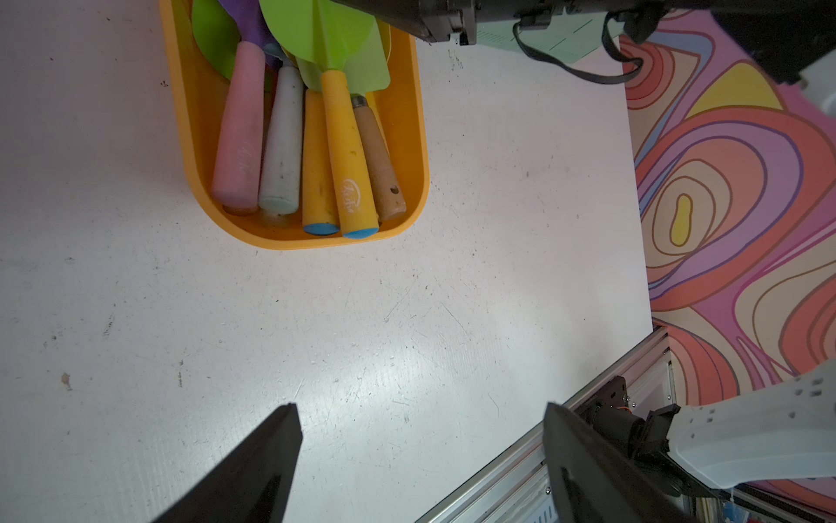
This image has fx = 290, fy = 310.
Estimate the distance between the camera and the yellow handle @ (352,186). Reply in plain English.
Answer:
It's roughly 0.20 meters from the lens.
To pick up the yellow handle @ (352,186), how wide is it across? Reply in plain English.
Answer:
Best guess: 0.02 meters.
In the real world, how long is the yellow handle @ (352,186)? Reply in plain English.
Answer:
Estimated 0.12 meters.
